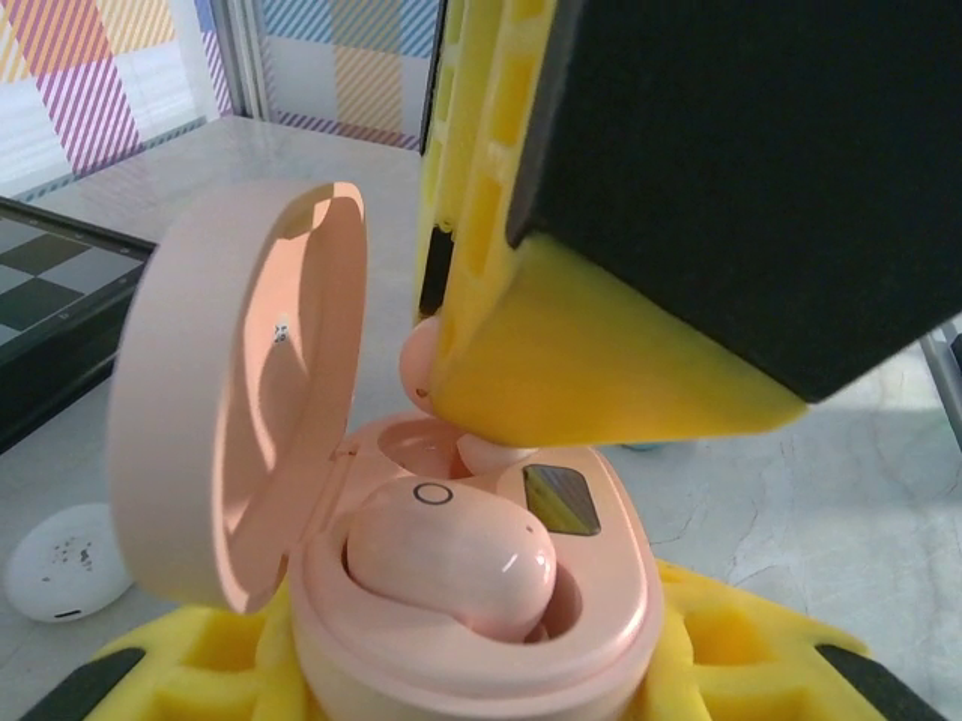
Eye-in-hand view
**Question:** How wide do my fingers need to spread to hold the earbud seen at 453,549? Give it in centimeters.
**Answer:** 1.3 cm

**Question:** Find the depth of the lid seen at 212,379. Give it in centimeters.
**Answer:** 4.2 cm

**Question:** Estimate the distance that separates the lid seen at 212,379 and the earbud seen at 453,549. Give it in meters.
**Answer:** 0.026 m

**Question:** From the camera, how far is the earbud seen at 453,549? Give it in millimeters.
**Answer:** 54 mm

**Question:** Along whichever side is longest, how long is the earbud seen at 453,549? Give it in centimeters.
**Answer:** 2.1 cm

